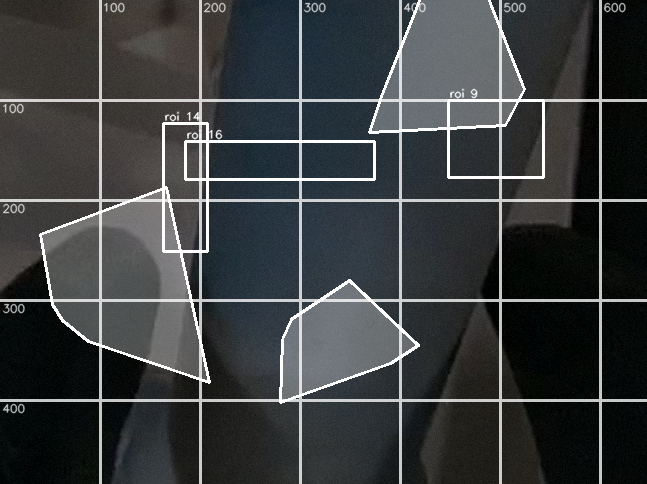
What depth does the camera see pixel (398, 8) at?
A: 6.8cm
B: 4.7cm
A

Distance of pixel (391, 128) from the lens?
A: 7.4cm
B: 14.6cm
A

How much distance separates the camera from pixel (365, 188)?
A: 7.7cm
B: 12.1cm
A

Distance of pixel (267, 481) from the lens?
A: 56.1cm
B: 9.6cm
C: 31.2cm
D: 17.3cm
B

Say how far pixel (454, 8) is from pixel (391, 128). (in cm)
1.2cm

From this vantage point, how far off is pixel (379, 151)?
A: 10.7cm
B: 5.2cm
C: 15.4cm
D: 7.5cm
D

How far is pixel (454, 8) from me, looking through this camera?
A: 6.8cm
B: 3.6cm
A

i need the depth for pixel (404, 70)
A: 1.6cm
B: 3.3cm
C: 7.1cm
C

